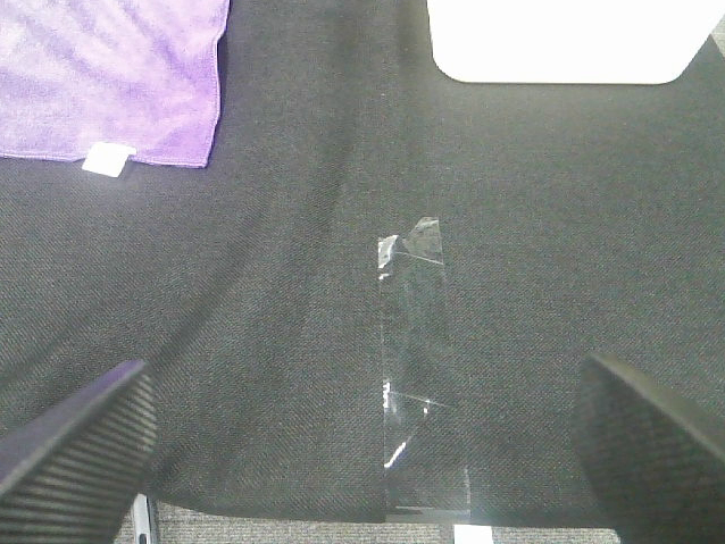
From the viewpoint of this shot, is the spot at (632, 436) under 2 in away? No.
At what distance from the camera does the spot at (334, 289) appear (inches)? 14 in.
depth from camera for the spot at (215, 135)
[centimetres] 42 cm.
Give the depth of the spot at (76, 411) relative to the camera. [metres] 0.09 m.
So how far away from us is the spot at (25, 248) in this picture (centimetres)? 37 cm.
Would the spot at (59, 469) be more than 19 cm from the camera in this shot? No.
